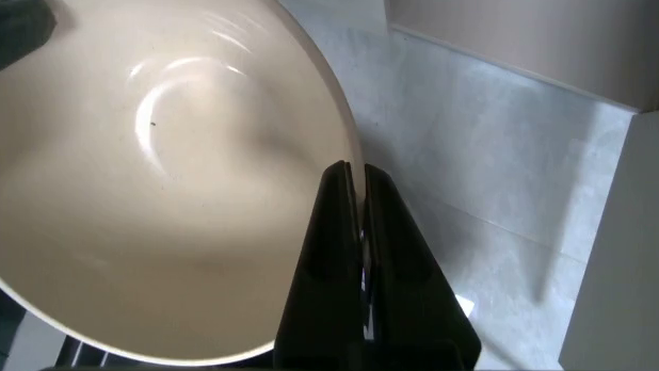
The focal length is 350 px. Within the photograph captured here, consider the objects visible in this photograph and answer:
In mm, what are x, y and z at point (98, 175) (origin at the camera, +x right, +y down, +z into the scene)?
(-115, -5, 173)

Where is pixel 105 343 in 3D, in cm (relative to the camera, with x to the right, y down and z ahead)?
(-9.0, 6.4, 14.0)

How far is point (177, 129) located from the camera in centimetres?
17.5

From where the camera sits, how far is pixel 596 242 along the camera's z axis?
0.50 meters

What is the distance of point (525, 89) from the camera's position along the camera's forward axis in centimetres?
60.3

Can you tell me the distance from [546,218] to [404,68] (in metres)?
0.37

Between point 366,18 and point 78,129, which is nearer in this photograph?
point 78,129

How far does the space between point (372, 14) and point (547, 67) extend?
0.26 meters

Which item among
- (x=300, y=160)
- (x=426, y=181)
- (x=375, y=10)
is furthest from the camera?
(x=426, y=181)

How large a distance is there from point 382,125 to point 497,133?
20.5 cm

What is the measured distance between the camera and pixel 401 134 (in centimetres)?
65.4

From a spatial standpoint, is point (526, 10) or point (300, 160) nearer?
point (300, 160)

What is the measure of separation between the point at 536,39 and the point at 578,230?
343mm

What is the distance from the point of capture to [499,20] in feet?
1.61

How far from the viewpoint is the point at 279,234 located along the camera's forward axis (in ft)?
0.54

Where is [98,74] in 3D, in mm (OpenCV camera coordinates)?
(-107, -52, 162)

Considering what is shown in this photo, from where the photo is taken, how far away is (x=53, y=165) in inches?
6.44

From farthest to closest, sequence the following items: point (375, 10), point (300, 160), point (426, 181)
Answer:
point (426, 181)
point (375, 10)
point (300, 160)

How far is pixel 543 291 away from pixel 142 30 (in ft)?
2.38

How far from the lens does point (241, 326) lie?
5.65 inches

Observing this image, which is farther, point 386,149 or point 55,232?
point 386,149

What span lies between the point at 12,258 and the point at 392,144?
1.915 feet

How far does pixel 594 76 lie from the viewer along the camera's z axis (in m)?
0.48
